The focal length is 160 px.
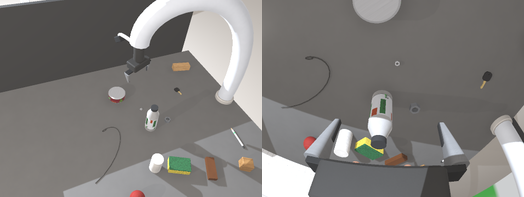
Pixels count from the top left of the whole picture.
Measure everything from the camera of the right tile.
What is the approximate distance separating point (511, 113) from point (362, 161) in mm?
603

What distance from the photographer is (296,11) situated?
253mm

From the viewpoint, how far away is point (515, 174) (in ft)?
1.020

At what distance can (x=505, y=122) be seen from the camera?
0.434 meters

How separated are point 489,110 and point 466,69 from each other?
189 mm

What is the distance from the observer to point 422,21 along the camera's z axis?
280 mm

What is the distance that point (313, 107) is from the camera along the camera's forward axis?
0.420 m

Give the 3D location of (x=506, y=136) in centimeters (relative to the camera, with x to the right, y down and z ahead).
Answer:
(36.6, 12.8, 39.9)

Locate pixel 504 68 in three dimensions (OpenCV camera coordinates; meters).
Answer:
(0.300, -0.076, 0.340)

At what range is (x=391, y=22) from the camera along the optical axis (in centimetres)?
28.1

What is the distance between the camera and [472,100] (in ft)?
1.325

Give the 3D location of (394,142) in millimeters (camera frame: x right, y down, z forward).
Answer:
(5, 151, 516)

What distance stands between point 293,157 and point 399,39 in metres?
0.737

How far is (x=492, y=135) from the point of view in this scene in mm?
515

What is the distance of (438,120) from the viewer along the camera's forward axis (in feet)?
1.482

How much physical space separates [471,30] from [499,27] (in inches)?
3.02
